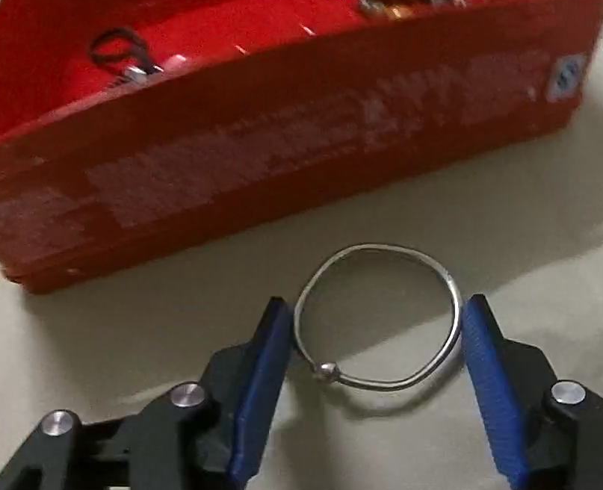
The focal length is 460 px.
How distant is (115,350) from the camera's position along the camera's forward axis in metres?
0.138

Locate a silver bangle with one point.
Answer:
[377, 323]

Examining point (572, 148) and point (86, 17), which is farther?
point (86, 17)

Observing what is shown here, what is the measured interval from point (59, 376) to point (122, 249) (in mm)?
49

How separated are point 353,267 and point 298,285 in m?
0.018

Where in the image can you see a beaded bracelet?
(411, 0)

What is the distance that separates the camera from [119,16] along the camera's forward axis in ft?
0.860

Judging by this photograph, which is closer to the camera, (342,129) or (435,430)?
(435,430)

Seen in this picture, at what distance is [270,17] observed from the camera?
23.6 cm

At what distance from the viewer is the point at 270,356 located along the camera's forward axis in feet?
0.335

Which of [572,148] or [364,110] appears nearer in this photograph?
[364,110]

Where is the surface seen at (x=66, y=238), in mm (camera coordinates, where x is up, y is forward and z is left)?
(0, 136, 77)

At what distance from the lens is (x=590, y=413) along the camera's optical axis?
0.066 meters

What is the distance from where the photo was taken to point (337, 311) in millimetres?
137

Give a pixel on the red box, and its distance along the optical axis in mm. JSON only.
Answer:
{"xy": [302, 144], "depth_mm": 134}

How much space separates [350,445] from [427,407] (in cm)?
2.3

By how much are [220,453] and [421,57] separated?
4.40 inches

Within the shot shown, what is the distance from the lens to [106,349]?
139 mm

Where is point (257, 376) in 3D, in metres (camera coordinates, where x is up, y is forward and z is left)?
(-0.027, 0.093, 0.010)

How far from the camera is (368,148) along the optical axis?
5.64 inches
